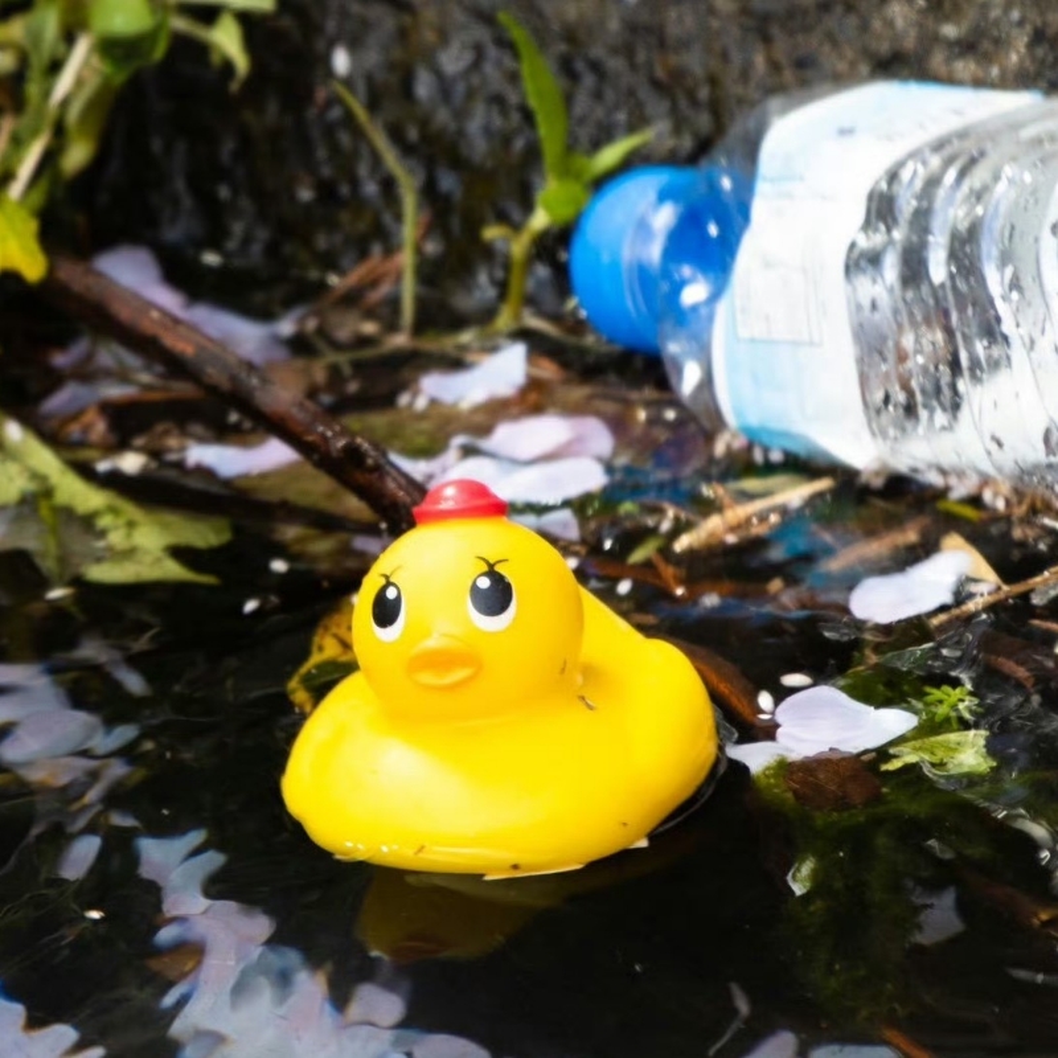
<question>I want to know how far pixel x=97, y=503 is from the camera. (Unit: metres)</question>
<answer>About 0.382m</answer>
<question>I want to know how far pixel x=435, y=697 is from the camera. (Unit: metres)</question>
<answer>About 0.280m</answer>
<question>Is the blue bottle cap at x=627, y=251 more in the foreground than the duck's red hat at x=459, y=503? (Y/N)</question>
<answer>N</answer>
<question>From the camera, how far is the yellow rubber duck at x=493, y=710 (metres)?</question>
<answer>About 0.282m</answer>
